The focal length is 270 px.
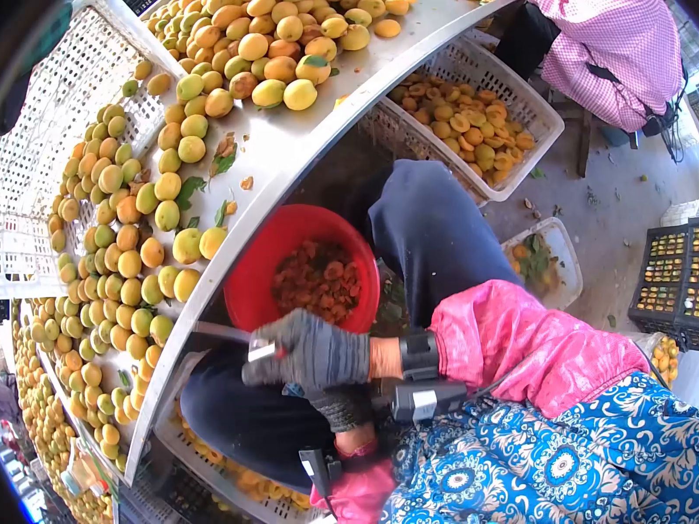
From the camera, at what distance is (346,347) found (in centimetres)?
24.3

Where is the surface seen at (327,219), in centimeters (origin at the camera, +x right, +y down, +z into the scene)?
(-4.5, -8.4, 53.3)

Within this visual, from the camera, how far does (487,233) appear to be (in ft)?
0.87

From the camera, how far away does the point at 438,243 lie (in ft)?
0.84

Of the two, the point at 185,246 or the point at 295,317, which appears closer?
the point at 295,317

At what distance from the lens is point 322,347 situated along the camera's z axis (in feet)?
0.76

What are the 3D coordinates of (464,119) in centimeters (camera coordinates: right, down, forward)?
(26.3, -34.1, 52.9)

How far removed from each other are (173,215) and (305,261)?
37.6 cm

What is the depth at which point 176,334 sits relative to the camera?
0.945ft

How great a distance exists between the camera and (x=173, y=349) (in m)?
0.29

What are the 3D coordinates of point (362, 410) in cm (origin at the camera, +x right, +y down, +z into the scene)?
(1.4, 18.7, 30.3)

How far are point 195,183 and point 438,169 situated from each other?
0.34m

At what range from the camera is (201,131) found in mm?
343

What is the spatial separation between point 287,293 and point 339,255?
0.532 feet

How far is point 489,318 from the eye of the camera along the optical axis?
239 mm

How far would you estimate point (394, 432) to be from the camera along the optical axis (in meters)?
0.31

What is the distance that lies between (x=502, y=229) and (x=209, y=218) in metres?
0.74

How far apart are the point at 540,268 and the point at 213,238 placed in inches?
33.45

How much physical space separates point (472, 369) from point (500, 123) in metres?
0.60
